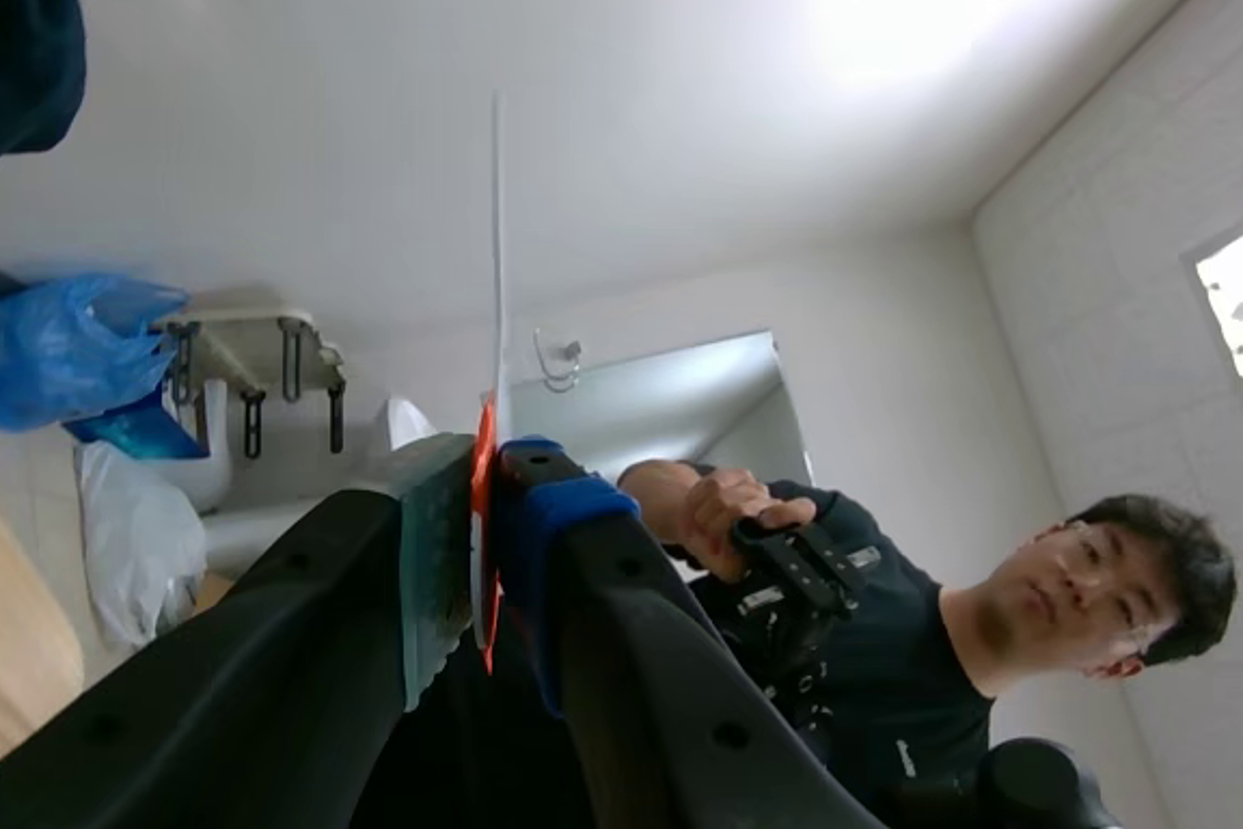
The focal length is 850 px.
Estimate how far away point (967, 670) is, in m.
0.940
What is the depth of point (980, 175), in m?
2.153
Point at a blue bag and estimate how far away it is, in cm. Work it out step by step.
Pixel: (55, 352)
Opposite edges: (61, 279), (91, 416)
Size in the image = √((91 - 61)² + (416 - 279)²) = 140 px
Physical size ≈ 27.9 cm
Distance = focal length · physical size / size in the image = 850 · 27.9 / 140 = 169.4 cm
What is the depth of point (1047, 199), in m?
2.079
